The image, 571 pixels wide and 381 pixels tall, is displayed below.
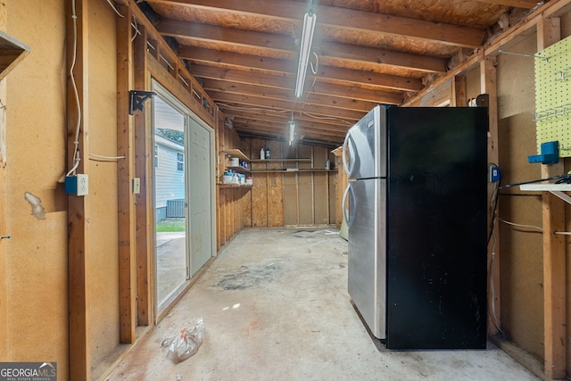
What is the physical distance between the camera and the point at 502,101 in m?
1.91

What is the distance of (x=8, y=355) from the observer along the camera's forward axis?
105 centimetres

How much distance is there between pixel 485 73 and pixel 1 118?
3.22 m

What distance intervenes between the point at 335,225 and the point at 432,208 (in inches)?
226

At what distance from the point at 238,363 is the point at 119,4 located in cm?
294

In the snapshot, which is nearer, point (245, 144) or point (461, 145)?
point (461, 145)

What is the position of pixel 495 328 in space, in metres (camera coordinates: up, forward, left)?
(-1.17, 1.93, -1.78)

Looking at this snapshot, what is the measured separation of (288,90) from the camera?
3645 mm

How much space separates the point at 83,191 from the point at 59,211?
0.53 feet

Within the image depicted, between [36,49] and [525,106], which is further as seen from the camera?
[525,106]

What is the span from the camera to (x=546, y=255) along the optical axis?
1.52m

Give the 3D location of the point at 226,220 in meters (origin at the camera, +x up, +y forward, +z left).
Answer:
(-0.69, 5.22, 1.36)

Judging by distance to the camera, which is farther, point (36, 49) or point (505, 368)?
point (505, 368)

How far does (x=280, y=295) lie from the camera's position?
107 inches

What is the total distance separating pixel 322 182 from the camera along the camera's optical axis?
292 inches

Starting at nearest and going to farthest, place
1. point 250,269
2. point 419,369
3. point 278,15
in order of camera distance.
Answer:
point 419,369 → point 278,15 → point 250,269

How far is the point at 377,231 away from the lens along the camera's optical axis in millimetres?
1798

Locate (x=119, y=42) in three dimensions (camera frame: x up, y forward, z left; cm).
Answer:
(119, 184, 134)

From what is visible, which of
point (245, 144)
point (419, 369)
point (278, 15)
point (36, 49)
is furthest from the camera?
point (245, 144)

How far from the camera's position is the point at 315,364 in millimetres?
1660

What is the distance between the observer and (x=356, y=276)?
7.33 feet

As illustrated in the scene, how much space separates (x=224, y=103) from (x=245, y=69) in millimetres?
1357

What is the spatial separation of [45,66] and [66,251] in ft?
3.46
